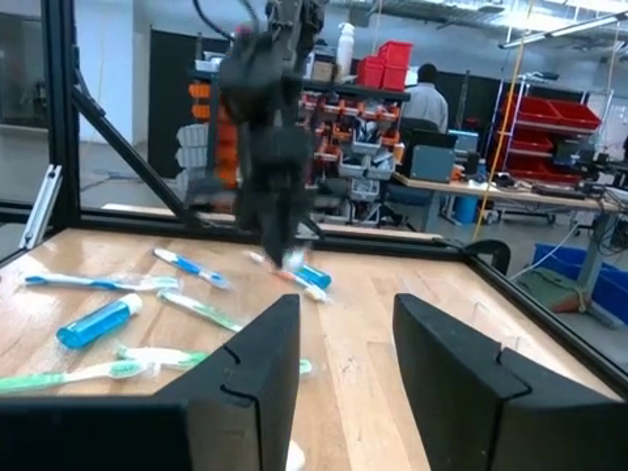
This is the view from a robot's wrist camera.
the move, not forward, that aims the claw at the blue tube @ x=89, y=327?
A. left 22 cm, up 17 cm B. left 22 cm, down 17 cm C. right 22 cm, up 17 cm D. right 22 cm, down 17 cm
B.
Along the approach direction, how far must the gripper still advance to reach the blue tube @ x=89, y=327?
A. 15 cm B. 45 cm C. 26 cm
C.
